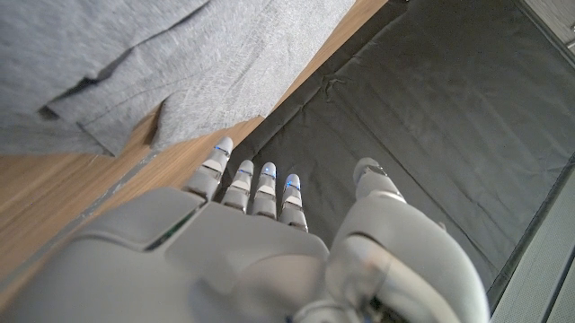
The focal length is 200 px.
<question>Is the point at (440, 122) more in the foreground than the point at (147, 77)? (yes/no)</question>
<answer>No.</answer>
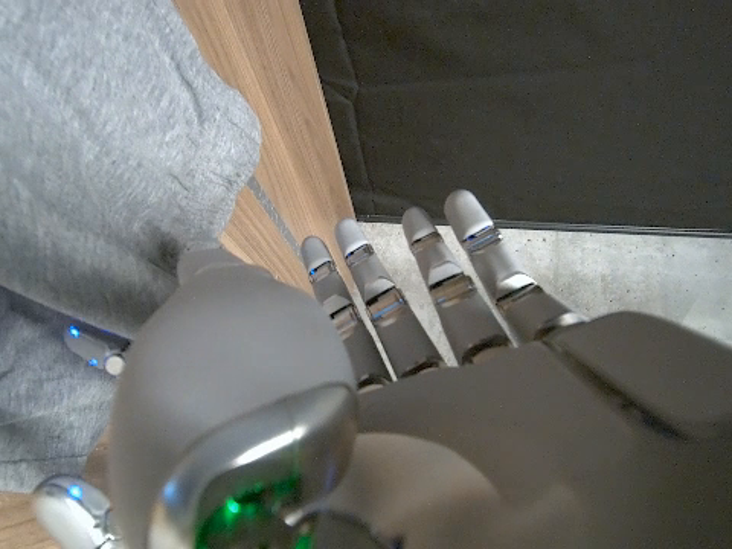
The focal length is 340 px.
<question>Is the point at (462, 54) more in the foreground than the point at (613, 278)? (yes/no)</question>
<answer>Yes.</answer>
